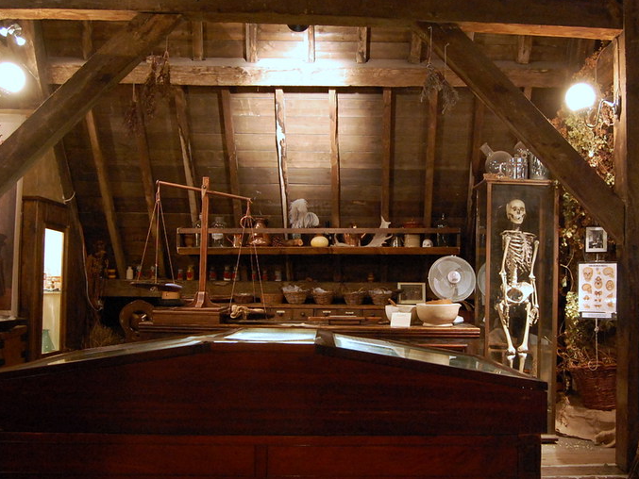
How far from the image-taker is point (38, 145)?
4.53 m

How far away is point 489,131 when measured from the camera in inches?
264

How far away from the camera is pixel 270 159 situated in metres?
7.08

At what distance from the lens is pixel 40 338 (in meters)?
6.80

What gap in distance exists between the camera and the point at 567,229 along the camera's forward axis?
5.88 meters

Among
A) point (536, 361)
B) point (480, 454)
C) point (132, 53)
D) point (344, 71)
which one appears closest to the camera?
point (480, 454)

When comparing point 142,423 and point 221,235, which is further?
point 221,235

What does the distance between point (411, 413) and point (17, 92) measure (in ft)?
19.8

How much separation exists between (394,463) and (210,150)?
5460 mm

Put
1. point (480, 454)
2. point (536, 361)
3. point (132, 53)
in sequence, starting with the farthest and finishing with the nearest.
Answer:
point (536, 361)
point (132, 53)
point (480, 454)

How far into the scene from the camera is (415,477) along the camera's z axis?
2.23m

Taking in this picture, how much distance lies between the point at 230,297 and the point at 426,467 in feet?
16.8

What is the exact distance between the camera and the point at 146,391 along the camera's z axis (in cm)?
230

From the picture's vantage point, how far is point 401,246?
277 inches

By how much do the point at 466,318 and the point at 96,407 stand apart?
4.62 meters

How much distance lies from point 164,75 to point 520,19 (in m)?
2.97

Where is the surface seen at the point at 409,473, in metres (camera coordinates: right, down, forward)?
(0.35, 0.90, 2.23)

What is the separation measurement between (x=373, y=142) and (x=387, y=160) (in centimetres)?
27

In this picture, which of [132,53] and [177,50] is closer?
[132,53]

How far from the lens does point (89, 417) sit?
7.58 feet

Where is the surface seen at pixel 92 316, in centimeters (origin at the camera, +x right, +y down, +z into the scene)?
(-281, 97, 765)

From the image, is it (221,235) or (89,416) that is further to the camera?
(221,235)

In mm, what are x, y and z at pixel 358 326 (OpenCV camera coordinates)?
(328, 730, 4907)
